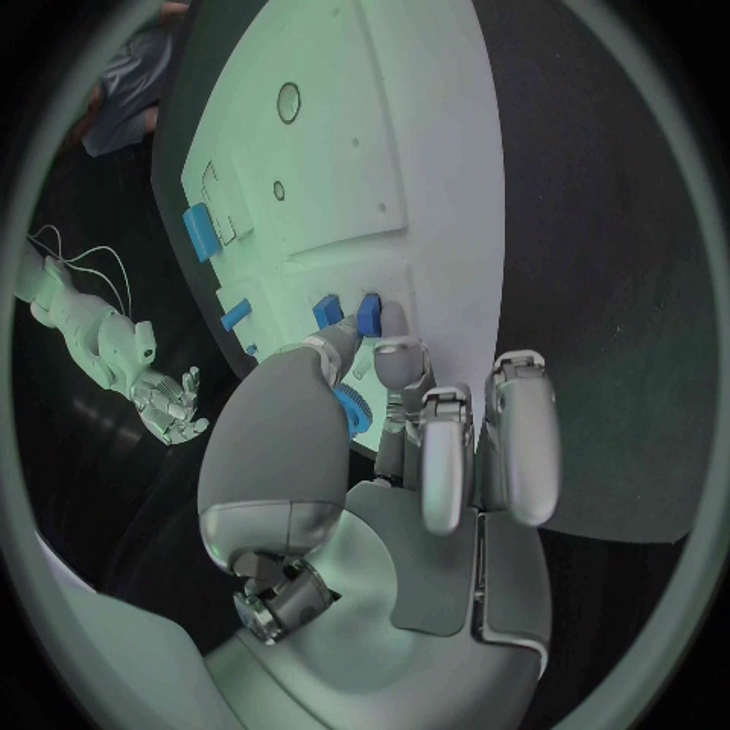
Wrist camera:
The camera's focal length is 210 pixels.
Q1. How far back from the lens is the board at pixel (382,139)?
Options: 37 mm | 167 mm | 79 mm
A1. 79 mm

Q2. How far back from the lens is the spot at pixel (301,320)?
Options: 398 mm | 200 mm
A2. 200 mm

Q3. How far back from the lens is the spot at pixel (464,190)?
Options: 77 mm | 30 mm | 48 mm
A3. 77 mm

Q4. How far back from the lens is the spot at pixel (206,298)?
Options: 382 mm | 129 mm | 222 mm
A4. 382 mm

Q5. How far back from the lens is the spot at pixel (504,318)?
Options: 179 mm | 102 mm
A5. 102 mm

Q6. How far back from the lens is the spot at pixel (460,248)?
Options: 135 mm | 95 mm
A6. 95 mm

